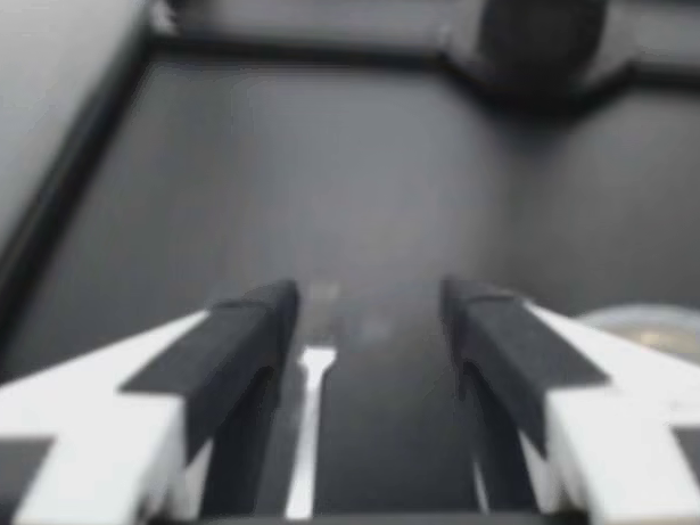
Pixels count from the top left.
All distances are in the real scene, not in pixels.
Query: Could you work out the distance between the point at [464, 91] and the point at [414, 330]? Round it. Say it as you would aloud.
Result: twenty-eight centimetres
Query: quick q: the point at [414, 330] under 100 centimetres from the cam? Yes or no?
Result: yes
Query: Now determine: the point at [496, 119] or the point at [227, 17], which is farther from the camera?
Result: the point at [227, 17]
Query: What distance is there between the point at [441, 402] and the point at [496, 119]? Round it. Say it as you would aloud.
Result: thirty centimetres
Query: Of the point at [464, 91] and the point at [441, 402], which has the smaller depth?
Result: the point at [441, 402]
